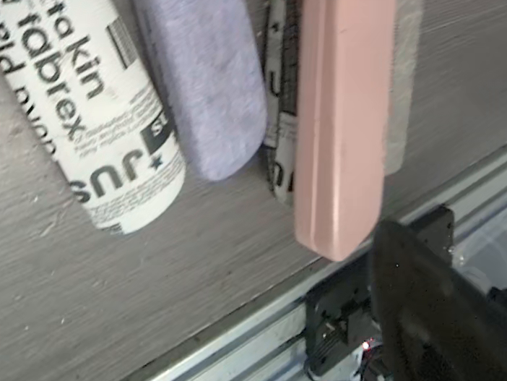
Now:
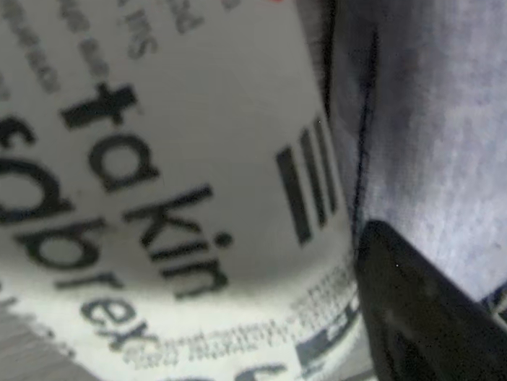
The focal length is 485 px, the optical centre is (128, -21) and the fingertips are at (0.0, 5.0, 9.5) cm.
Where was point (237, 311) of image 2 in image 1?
[111, 105]
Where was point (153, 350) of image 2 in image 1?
[85, 139]
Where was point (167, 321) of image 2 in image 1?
[87, 114]
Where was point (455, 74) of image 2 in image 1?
[162, 9]
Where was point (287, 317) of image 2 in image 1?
[130, 110]
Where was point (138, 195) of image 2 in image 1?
[69, 40]
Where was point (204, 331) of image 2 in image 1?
[102, 122]
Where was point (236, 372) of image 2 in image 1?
[122, 158]
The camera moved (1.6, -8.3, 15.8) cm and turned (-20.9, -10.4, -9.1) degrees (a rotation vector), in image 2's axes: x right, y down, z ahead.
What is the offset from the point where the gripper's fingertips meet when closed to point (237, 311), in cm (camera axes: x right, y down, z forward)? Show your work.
Match in image 1: (111, 105)
Lens distortion: small
Corrected for the turn = (111, 105) rotated by (20.9, 10.4, 9.1) degrees = (194, -71)
Shift in y = -71 - 311 = -382 px
Pixels from centre = -71 - (-21) = -50 px
Depth = (focal length * move down - pixels from centre * move ahead) / shift = (485 * (-8.3) - (-50) * 15.8) / (-382) = (-4025.5 - (-790)) / (-382) = -3235.5 / (-382) = 8.5 cm
Right of the camera ~ 1.9 cm
Down from the camera ~ 5.5 cm
Offset = (right, down, depth) - fingertips = (1.9, 5.5, 8.5) - (0.0, 5.0, 9.5) = (1.9, 0.5, -1.0) cm
Between the fingers? yes
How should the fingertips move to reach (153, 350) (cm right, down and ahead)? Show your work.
Match in image 1: (85, 139)
Lens distortion: small
Corrected for the turn = (85, 139) rotated by (20.9, 10.4, 9.1) degrees = (164, -45)
Shift in y = -45 - 350 = -395 px
Pixels from centre = -45 - (-21) = -24 px
Depth = (focal length * move down - pixels from centre * move ahead) / shift = (485 * (-8.3) - (-24) * 15.8) / (-395) = (-4025.5 - (-379.2)) / (-395) = -3646.3 / (-395) = 9.2 cm
Right of the camera ~ 0.5 cm
Down from the camera ~ 6.6 cm
Offset = (right, down, depth) - fingertips = (0.5, 6.6, 9.2) - (0.0, 5.0, 9.5) = (0.5, 1.6, -0.3) cm
Between the fingers? maybe
